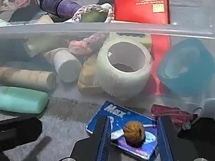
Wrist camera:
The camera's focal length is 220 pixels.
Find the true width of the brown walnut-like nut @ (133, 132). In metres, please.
0.013
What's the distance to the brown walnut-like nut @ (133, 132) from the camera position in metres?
0.124
